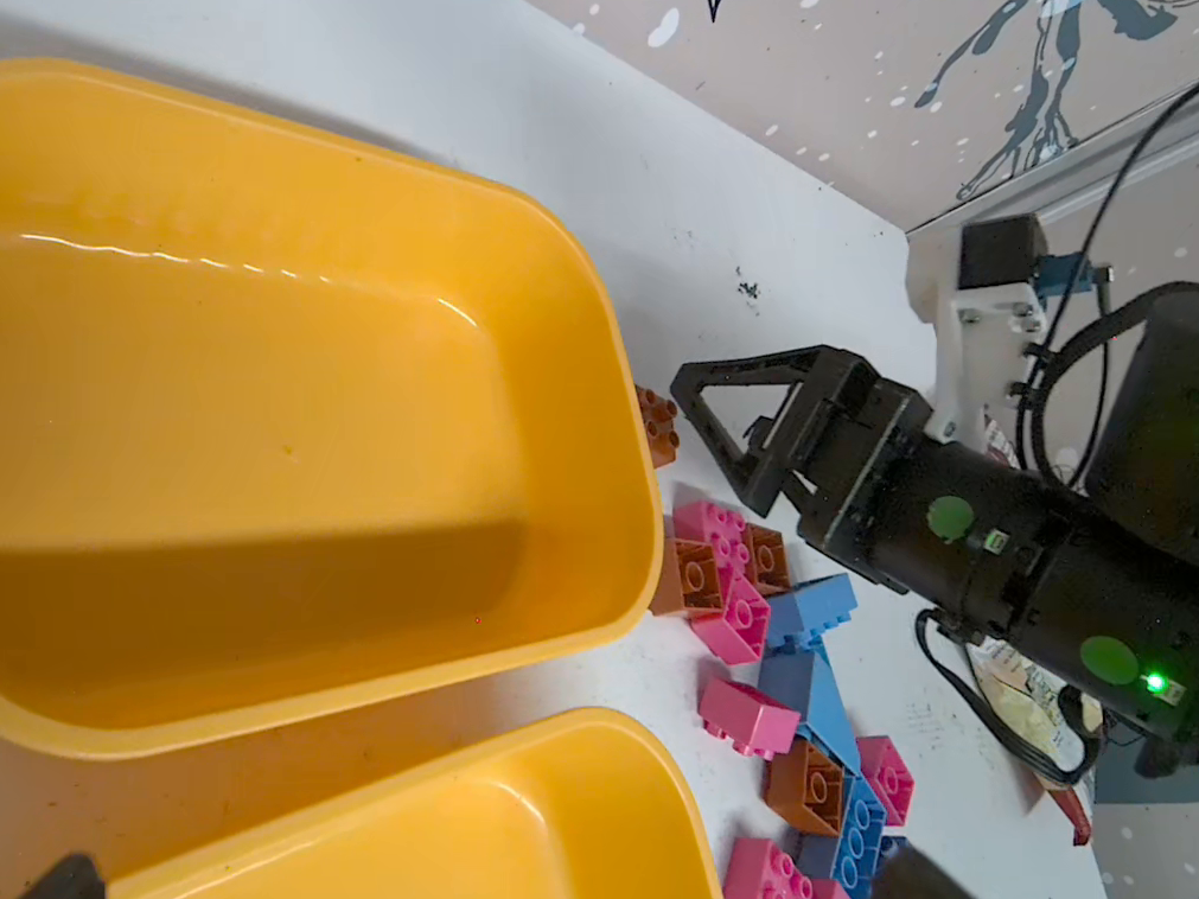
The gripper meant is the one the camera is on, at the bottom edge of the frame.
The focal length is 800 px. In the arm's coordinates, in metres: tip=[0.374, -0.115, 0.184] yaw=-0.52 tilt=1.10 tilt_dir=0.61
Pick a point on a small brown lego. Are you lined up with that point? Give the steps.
Small brown lego: pixel (803, 792)
Going straight down, the gripper lands at: (171, 879)
Offset right in the picture ~ 0.315 m
Offset up in the picture ~ 0.032 m
Picture right, in the arm's axes = (cos(yaw), sin(yaw)) = (cos(-0.52), sin(-0.52)) = (0.868, -0.497)
Picture up, in the arm's axes = (-sin(yaw), cos(yaw)) = (0.497, 0.868)
Move = offset right * picture right + offset up * picture up = 0.315 * (0.868, -0.497) + 0.032 * (0.497, 0.868) = (0.289, -0.129) m
Goal = tip + move = (0.374, -0.115) + (0.289, -0.129) = (0.663, -0.244) m
Length of the move = sqrt(0.289**2 + (-0.129)**2) = 0.316 m
Lined up (within 0.02 m)? 0.316 >= 0.02, so no
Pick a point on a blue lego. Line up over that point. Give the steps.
Blue lego: pixel (811, 610)
Going straight down, the gripper lands at: (171, 879)
Offset right in the picture ~ 0.334 m
Offset up in the picture ~ 0.117 m
Picture right, in the arm's axes = (cos(yaw), sin(yaw)) = (cos(-0.52), sin(-0.52)) = (0.868, -0.497)
Picture up, in the arm's axes = (-sin(yaw), cos(yaw)) = (0.497, 0.868)
Move = offset right * picture right + offset up * picture up = 0.334 * (0.868, -0.497) + 0.117 * (0.497, 0.868) = (0.348, -0.064) m
Goal = tip + move = (0.374, -0.115) + (0.348, -0.064) = (0.722, -0.179) m
Length of the move = sqrt(0.348**2 + (-0.064)**2) = 0.354 m
Lined up to begin with (within 0.02 m)? 0.354 >= 0.02, so no
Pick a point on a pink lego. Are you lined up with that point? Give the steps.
Pink lego: pixel (764, 886)
Going straight down, the gripper lands at: (171, 879)
Offset right in the picture ~ 0.281 m
Offset up in the picture ~ -0.005 m
Picture right, in the arm's axes = (cos(yaw), sin(yaw)) = (cos(-0.52), sin(-0.52)) = (0.868, -0.497)
Picture up, in the arm's axes = (-sin(yaw), cos(yaw)) = (0.497, 0.868)
Move = offset right * picture right + offset up * picture up = 0.281 * (0.868, -0.497) + (-0.005) * (0.497, 0.868) = (0.241, -0.144) m
Goal = tip + move = (0.374, -0.115) + (0.241, -0.144) = (0.615, -0.259) m
Length of the move = sqrt(0.241**2 + (-0.144)**2) = 0.281 m
Lined up (within 0.02 m)? 0.281 >= 0.02, so no
